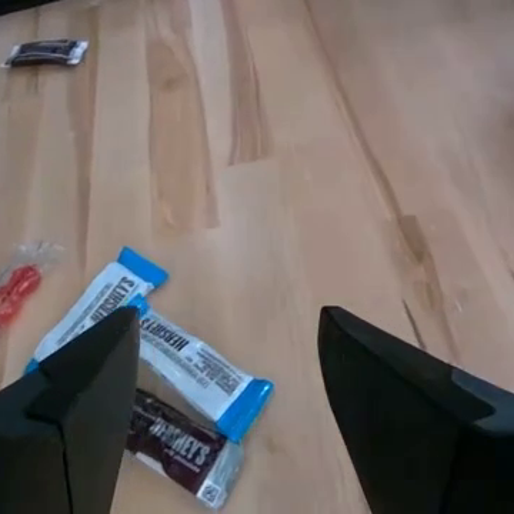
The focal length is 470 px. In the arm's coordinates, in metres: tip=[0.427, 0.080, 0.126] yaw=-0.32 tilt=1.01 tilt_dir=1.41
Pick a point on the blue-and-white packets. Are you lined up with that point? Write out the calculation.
Blue-and-white packets: pixel (156, 356)
Going straight down, the gripper lands at: (287, 457)
Error right in the picture ≈ -0.057 m
Error up in the picture ≈ 0.045 m
Picture right, in the arm's axes = (cos(yaw), sin(yaw)) = (cos(-0.32), sin(-0.32)) = (0.949, -0.315)
Picture up, in the arm's axes = (-sin(yaw), cos(yaw)) = (0.315, 0.949)
Move = error right × picture right + error up × picture up = -0.057 × (0.949, -0.315) + 0.045 × (0.315, 0.949) = (-0.040, 0.061) m
Goal = tip + move = (0.427, 0.080) + (-0.040, 0.061) = (0.387, 0.141) m
Distance to move = √((-0.040)² + 0.061²) = 0.073 m
Lined up (within 0.02 m)? 0.073 ≥ 0.02, so no
